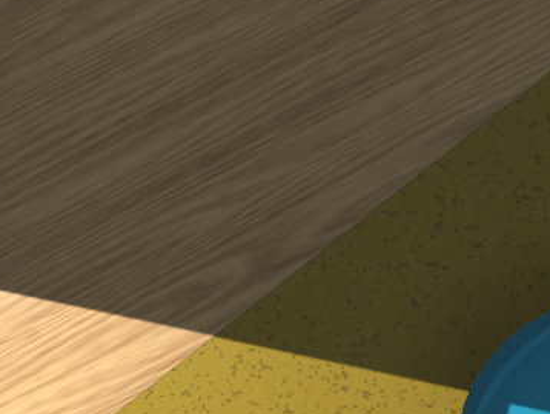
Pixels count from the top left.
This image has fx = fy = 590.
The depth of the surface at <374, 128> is 27 centimetres.
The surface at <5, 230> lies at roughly 26 centimetres from the camera.
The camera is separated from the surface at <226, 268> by 27 centimetres.
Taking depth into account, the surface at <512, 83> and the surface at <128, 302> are 20 centimetres apart.
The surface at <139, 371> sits 27 centimetres from the camera.
